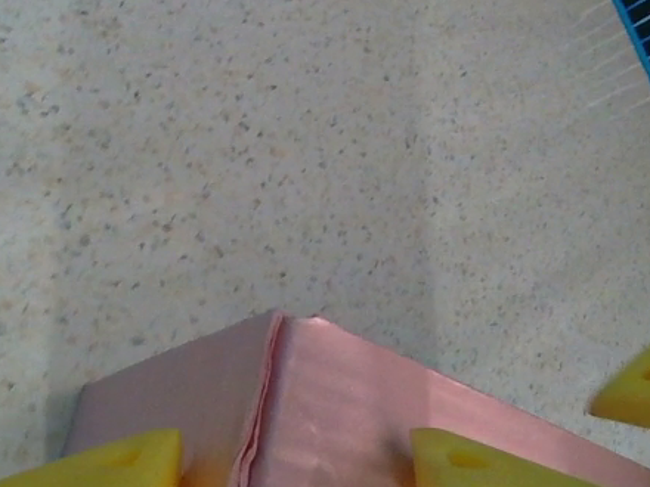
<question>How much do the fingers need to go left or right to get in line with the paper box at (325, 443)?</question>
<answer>Right 5 mm.</answer>
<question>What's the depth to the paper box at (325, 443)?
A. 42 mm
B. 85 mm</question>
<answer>B.</answer>
